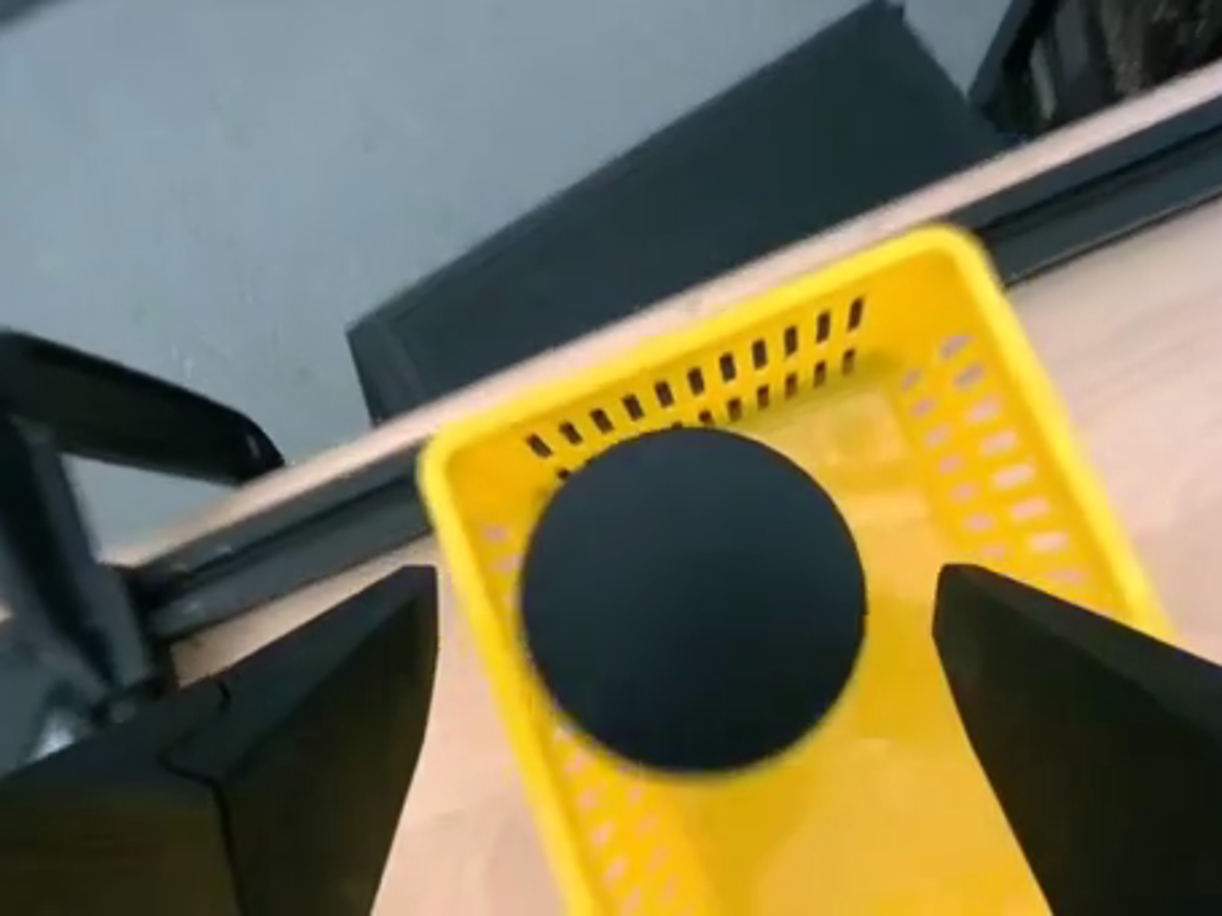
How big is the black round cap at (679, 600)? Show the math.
Actual size ≈ 4.7 cm
Opposite edges: (522, 600), (866, 600)
Size in the image = 866 − 522 = 344 px
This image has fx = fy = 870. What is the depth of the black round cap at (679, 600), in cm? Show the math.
Depth = focal length × actual size / size in the image = 870 × 4.7 / 344 = 11.9 cm
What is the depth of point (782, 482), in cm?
11.9
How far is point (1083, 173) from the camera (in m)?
0.206
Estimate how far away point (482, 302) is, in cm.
62.6
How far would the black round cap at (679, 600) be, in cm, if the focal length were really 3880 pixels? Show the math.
Depth = focal length × actual size / size in the image = 3880 × 4.7 / 344 = 53.0 cm
